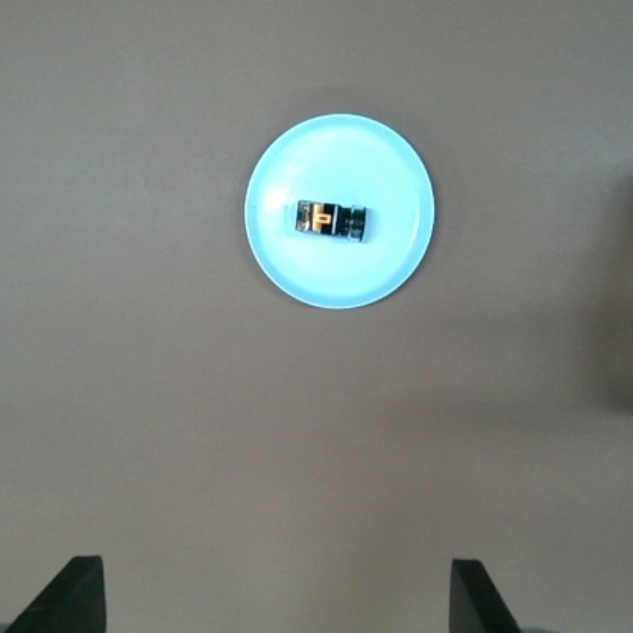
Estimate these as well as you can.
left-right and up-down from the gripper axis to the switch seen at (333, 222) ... Right: 27 millimeters and up: 166 millimeters
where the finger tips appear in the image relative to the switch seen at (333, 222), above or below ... Below
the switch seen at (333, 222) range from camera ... 558 millimeters
